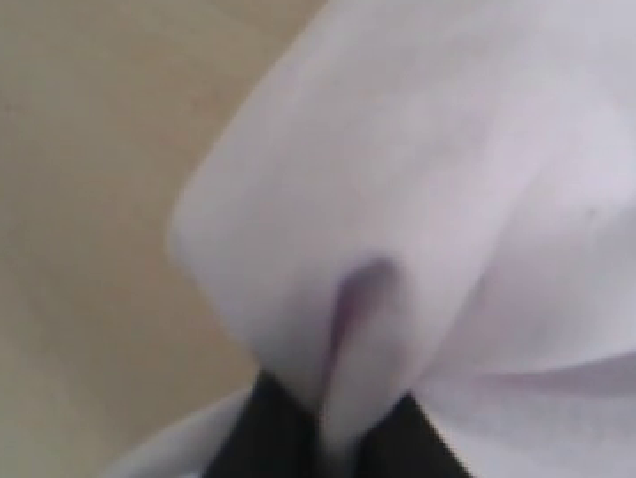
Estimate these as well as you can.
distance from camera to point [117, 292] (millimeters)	266
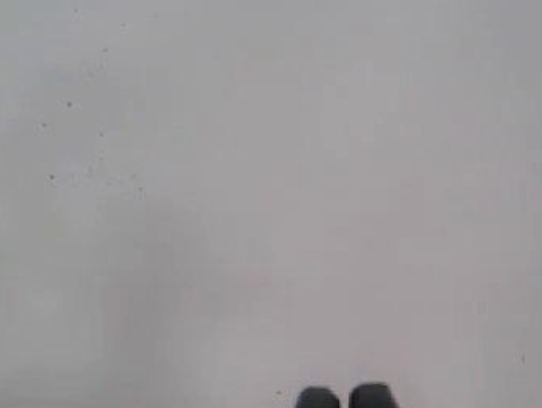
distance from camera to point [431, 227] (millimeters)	642
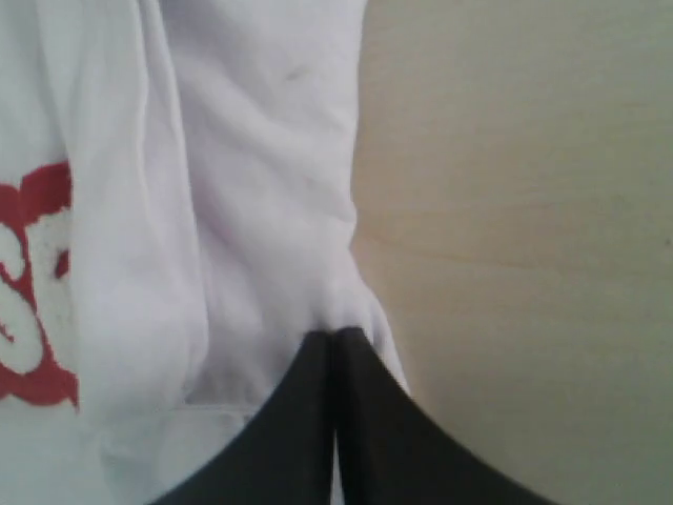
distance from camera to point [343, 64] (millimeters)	116
